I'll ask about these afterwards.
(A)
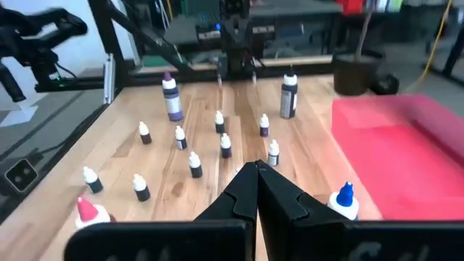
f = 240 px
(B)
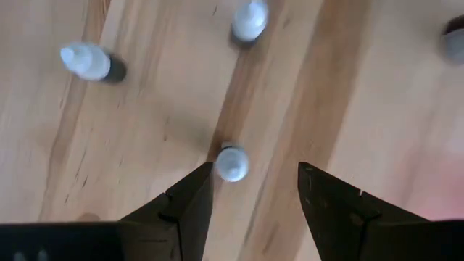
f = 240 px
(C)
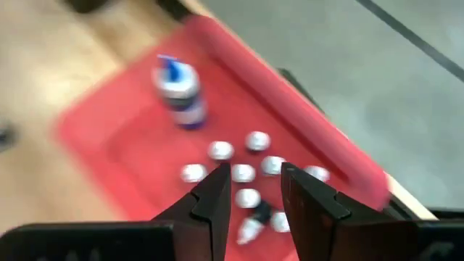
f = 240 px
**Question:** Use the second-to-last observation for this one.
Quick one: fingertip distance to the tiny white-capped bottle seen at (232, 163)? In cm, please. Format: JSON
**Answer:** {"estimate_cm": 2.0}

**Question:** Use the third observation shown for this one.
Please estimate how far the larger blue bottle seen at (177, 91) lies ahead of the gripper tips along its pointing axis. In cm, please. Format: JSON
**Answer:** {"estimate_cm": 9.0}

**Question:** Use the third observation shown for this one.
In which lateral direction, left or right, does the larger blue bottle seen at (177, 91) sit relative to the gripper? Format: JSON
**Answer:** {"estimate": "left"}

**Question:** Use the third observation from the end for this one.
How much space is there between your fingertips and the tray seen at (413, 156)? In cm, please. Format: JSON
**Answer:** {"estimate_cm": 42.5}

